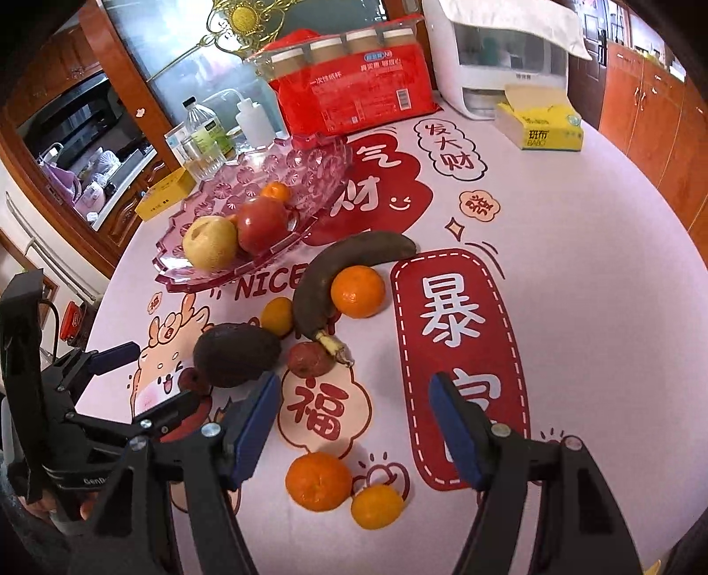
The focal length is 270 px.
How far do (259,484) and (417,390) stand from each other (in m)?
0.155

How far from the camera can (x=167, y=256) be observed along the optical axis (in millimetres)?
276

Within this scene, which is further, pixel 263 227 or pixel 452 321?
pixel 263 227

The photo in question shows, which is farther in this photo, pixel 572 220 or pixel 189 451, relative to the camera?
pixel 572 220

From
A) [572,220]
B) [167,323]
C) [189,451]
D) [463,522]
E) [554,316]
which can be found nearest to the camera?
[189,451]

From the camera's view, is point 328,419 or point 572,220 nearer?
point 328,419

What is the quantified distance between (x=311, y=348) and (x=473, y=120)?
485mm

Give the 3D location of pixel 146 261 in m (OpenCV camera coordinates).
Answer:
(-0.414, -0.086, 0.414)

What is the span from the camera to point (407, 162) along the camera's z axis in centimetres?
34.2

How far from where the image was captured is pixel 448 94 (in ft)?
1.246

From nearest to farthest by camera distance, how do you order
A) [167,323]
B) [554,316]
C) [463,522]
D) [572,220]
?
1. [463,522]
2. [554,316]
3. [572,220]
4. [167,323]

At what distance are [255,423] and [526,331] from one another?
0.684 ft

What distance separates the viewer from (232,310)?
28.1 centimetres

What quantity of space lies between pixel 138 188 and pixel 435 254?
5.698 ft

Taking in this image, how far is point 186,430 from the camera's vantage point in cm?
21.8

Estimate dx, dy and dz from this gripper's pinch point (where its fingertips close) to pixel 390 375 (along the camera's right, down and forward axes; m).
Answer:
(0.026, 0.019, 0.076)

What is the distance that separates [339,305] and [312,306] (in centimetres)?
2.4

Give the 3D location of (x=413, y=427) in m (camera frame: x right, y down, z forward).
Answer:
(0.043, 0.090, 0.181)

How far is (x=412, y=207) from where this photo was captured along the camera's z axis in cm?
29.2

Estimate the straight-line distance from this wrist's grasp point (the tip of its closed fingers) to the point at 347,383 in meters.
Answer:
0.086

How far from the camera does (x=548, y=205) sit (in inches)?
9.74

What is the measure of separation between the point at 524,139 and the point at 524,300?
0.278 metres

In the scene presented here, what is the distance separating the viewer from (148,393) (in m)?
0.255

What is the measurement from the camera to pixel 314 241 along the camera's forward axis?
0.301 meters

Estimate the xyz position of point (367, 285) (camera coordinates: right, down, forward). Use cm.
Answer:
(1.0, -1.5, 21.4)

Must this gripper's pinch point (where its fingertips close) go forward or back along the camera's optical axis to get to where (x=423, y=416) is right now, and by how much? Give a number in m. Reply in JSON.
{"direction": "forward", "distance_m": 0.054}

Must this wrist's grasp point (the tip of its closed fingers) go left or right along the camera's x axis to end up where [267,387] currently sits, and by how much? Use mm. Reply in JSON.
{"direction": "left", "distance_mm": 36}
